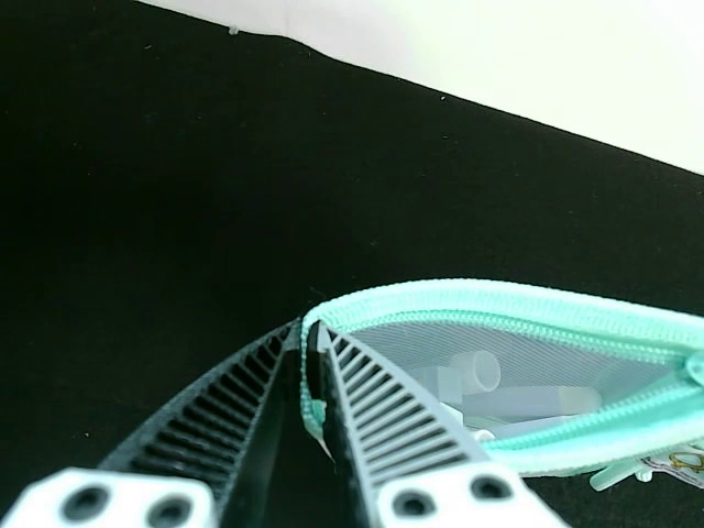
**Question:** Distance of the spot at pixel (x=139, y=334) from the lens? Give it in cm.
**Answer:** 25.8 centimeters or so.

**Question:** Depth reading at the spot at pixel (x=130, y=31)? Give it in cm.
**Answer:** That's 27.6 centimeters.

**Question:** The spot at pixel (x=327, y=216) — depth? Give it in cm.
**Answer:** Depth: 27.5 centimeters.

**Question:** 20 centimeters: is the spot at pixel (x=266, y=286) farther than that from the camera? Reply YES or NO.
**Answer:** YES

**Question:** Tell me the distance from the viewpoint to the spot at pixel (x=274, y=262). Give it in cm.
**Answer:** That's 26.8 centimeters.

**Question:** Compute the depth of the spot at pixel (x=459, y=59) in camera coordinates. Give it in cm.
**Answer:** Its depth is about 29.3 centimeters.

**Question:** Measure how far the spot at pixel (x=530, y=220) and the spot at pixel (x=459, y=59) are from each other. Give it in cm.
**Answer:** ~10.4 centimeters

